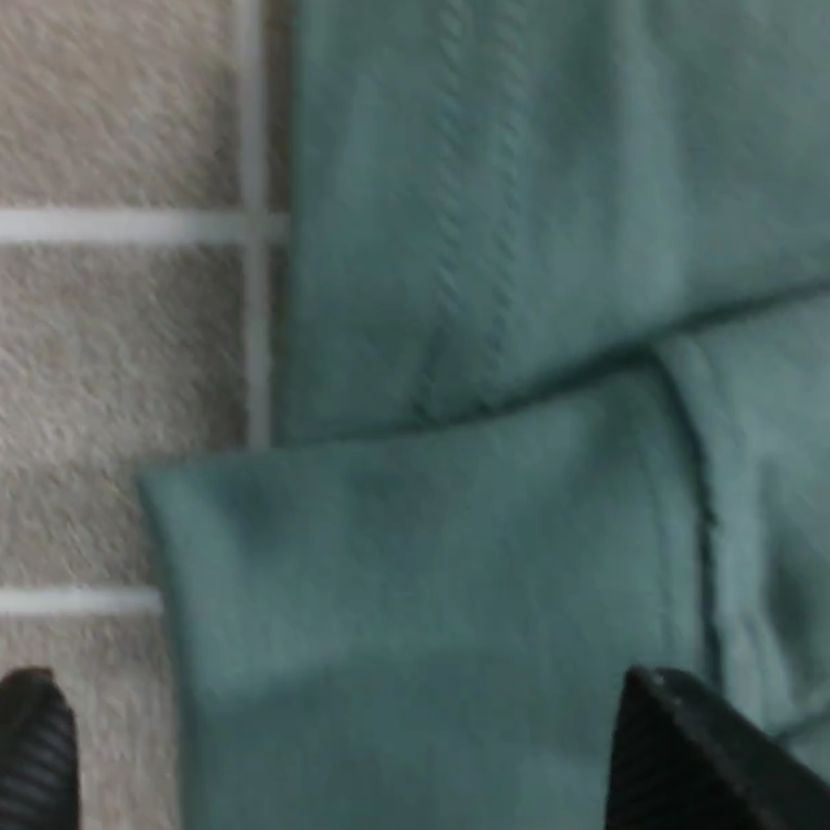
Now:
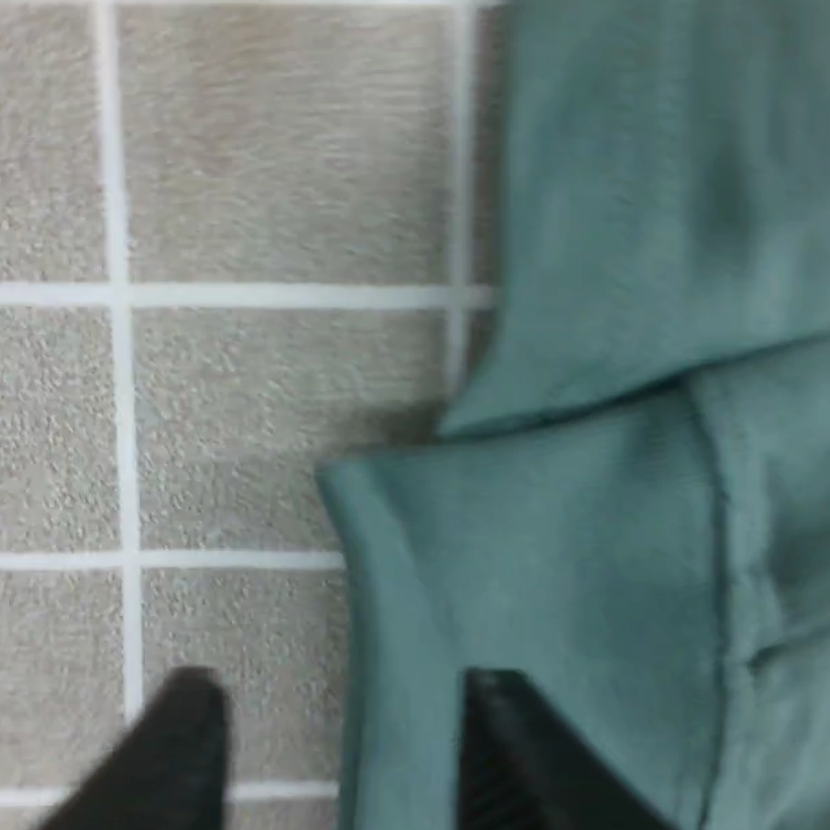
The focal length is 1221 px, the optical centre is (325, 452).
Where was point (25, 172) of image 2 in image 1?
out of view
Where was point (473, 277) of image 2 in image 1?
[272, 199]
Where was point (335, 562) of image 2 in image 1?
[106, 603]
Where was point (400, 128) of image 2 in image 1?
out of view
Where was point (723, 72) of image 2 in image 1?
out of view
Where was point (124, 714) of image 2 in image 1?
out of view
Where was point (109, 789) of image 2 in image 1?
on the gripper
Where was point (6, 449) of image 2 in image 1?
out of view
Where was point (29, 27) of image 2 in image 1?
out of view
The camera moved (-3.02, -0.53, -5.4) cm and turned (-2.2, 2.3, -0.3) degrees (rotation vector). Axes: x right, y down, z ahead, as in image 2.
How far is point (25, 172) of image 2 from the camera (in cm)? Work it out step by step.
In image 1: out of view, so can't triangulate
Depth ~ 16.7 cm
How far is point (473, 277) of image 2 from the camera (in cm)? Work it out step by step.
In image 1: (272, 199)
Lens distortion: small
Corrected for the turn = (272, 199) rotated by (2.2, -2.3, 0.3) degrees = (224, 149)
Shift in x = 224 - 473 = -249 px
Pixels from centre = 224 - 325 = -101 px
Depth = (focal length * move right - pixels from centre * move ahead) / shift = (1221 * (-3.02) - (-101) * (-5.4)) / (-249) = (-3687.42 - 545.4) / (-249) = -4232.82 / (-249) = 17.0 cm
